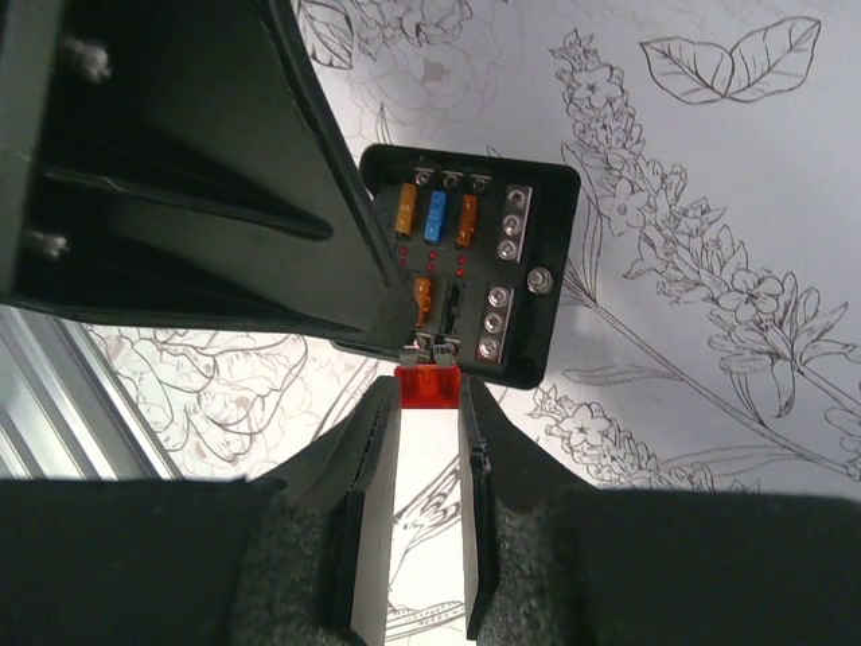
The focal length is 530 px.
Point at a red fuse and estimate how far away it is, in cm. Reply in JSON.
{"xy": [428, 386], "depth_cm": 14.9}
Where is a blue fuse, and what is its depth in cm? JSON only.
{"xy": [435, 222], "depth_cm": 20.6}
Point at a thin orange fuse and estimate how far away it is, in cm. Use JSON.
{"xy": [408, 191], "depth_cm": 20.9}
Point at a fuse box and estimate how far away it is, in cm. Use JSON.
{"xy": [476, 225], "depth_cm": 21.1}
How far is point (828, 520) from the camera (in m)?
0.033
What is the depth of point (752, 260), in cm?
21.0
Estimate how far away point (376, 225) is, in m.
0.113
